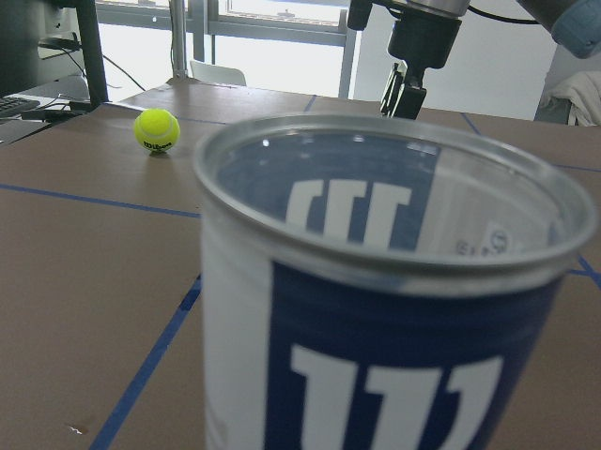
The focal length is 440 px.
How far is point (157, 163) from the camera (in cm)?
65.0
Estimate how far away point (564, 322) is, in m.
0.40
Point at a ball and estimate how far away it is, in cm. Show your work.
Location: (155, 126)
Edge pixels: (143, 111), (170, 147)
Size in pixels = √((170 − 143)² + (147 − 111)²) = 45 px
True size ≈ 6.6 cm
Distance = focal length × true size ÷ size in pixels = 440 × 6.6 ÷ 45 = 64.5 cm
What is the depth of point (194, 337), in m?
0.34
